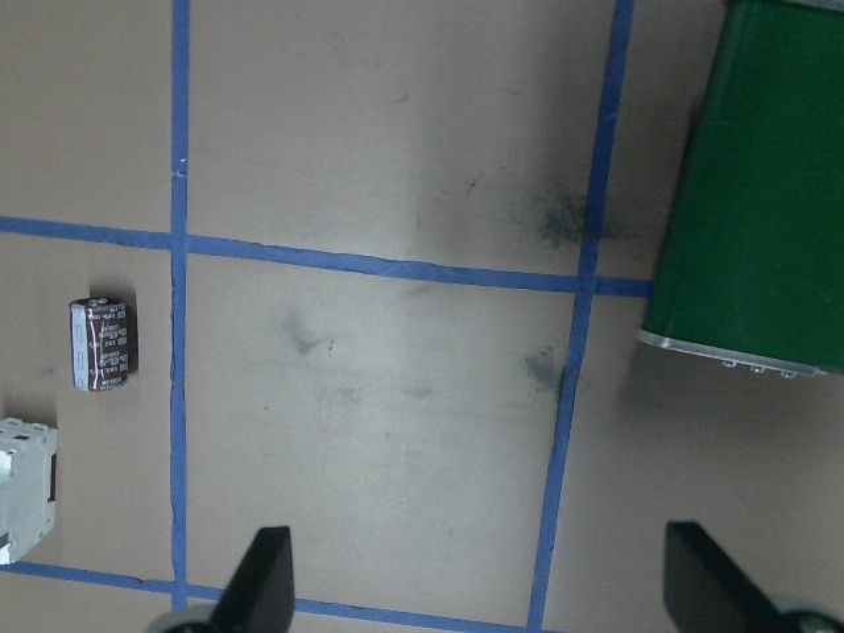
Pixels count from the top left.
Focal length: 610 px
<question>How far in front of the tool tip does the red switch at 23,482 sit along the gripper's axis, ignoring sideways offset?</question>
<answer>about 8.1 inches</answer>
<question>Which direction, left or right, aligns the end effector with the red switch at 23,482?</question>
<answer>left</answer>
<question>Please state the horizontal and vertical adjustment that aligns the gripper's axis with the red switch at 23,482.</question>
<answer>10.2 inches left, 2.5 inches down</answer>
